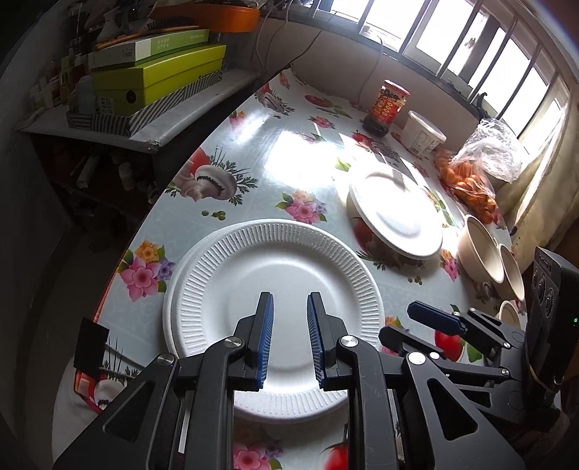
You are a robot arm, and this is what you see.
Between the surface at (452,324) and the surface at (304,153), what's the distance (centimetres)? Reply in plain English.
Straight-line distance, the surface at (452,324) to the surface at (304,153): 29.5 cm.

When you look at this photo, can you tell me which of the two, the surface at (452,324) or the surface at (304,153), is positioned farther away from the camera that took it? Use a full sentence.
From the camera's viewpoint, the farther of the surface at (452,324) and the surface at (304,153) is the surface at (304,153).

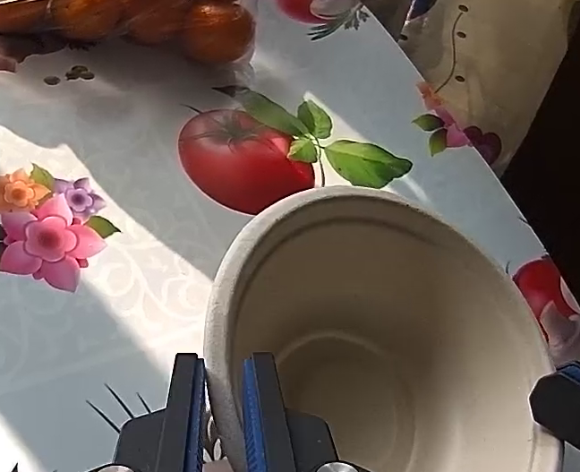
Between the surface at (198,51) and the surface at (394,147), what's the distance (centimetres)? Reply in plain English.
Straight-line distance, the surface at (198,51) to the surface at (394,147): 12.2 cm.

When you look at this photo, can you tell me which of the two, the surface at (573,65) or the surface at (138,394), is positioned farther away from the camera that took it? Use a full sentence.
From the camera's viewpoint, the farther of the surface at (573,65) and the surface at (138,394) is the surface at (573,65).

